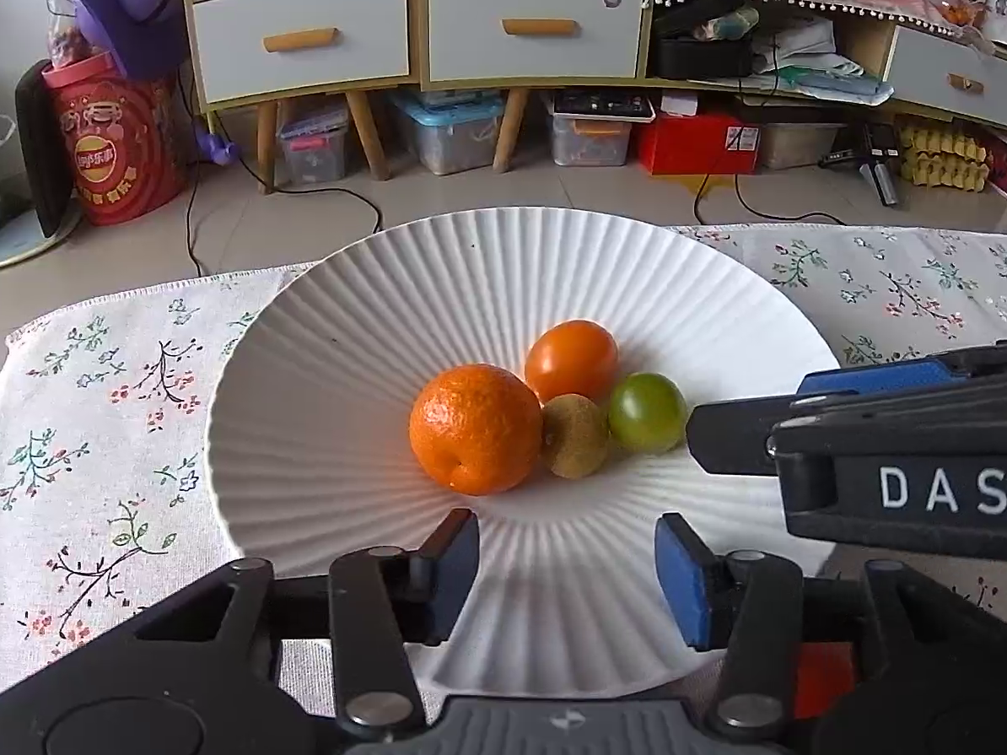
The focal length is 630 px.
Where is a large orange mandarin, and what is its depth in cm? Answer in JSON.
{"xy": [475, 427], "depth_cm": 17.9}
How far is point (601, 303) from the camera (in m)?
0.253
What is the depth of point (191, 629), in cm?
7.6
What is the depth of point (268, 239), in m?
0.918
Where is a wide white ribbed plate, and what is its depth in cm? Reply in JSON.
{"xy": [315, 476], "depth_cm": 17.8}
